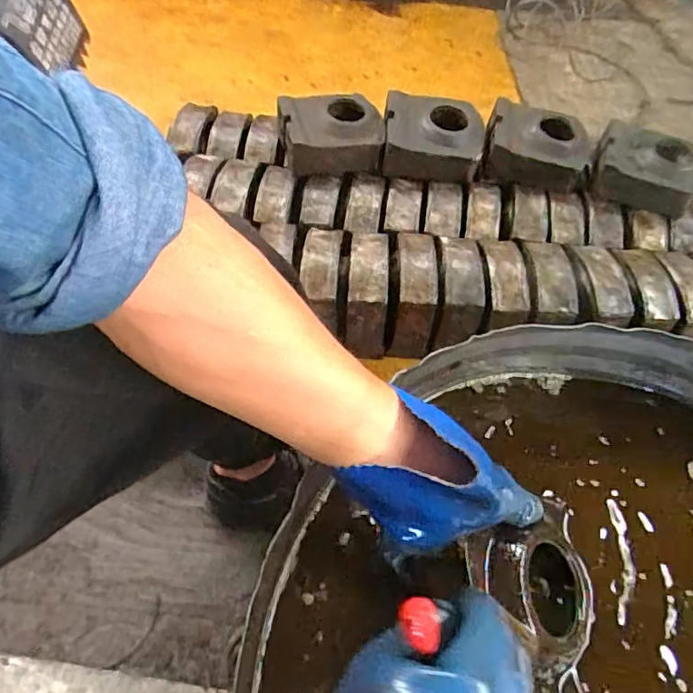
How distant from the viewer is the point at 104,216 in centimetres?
25.2

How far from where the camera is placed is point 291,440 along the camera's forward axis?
0.35 m

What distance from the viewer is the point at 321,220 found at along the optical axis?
988mm

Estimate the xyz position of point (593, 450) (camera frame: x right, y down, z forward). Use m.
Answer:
(0.252, 0.105, 0.550)

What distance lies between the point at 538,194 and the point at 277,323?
878mm

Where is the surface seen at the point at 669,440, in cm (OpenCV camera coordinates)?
(33.5, 9.7, 55.6)

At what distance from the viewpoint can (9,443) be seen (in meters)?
0.37

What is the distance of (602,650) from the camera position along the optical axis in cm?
44.3

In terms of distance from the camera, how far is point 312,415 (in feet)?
1.09

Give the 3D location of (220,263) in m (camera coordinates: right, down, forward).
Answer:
(-0.069, -0.045, 0.300)

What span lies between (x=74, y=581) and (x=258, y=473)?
299 mm

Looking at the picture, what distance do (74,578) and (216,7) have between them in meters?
1.92

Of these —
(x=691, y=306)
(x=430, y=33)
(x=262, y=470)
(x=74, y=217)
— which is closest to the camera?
(x=74, y=217)

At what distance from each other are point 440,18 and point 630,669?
2.02 meters

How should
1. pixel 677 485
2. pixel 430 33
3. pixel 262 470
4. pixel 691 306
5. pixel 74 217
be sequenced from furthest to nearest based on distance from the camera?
pixel 430 33, pixel 691 306, pixel 262 470, pixel 677 485, pixel 74 217

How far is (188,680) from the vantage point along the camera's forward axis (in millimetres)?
685

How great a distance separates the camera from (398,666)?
0.26m

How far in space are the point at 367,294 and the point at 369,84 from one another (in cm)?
102.2

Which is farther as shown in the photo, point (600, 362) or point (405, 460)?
point (600, 362)

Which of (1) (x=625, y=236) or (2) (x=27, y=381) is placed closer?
(2) (x=27, y=381)

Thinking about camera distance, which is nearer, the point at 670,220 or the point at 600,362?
the point at 600,362

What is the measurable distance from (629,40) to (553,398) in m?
1.97

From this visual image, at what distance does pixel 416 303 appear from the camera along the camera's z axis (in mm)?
888
